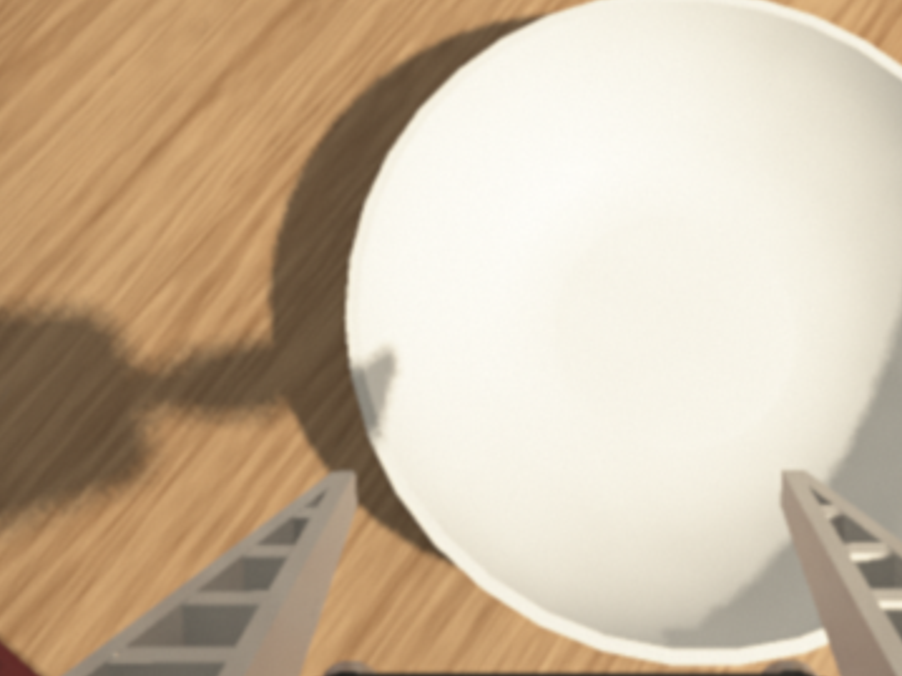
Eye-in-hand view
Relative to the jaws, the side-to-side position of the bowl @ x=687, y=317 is 3.4 centimeters to the right.
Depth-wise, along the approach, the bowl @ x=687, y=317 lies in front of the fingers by 14.2 centimeters.
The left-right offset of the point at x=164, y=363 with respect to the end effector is 11.5 centimeters to the left.
